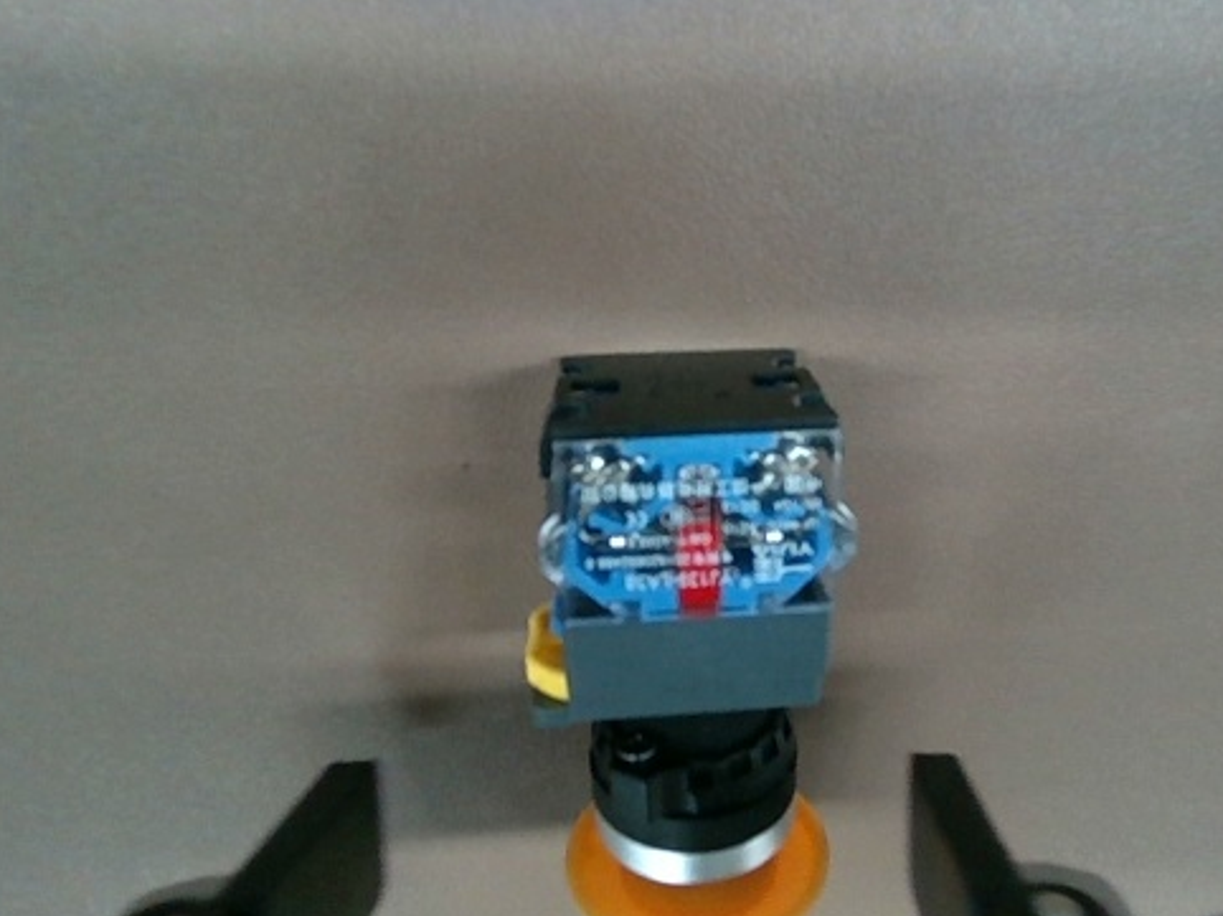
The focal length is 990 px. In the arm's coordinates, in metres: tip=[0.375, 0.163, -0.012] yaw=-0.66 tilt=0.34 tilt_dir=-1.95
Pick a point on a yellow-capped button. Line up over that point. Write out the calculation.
Yellow-capped button: pixel (691, 607)
Where the gripper would land: (649, 786)
Offset right in the image ≈ 0.007 m
Offset up in the image ≈ 0.055 m
Image right, in the arm's axes = (cos(yaw), sin(yaw)) = (cos(-0.66), sin(-0.66)) = (0.790, -0.613)
Image up, in the arm's axes = (-sin(yaw), cos(yaw)) = (0.613, 0.790)
Move = offset right × image right + offset up × image up = 0.007 × (0.790, -0.613) + 0.055 × (0.613, 0.790) = (0.039, 0.039) m
Goal = tip + move = (0.375, 0.163) + (0.039, 0.039) = (0.414, 0.202) m
Distance to move = √(0.039² + 0.039²) = 0.055 m
Lined up before the move (within 0.02 m)? 0.055 ≥ 0.02, so no
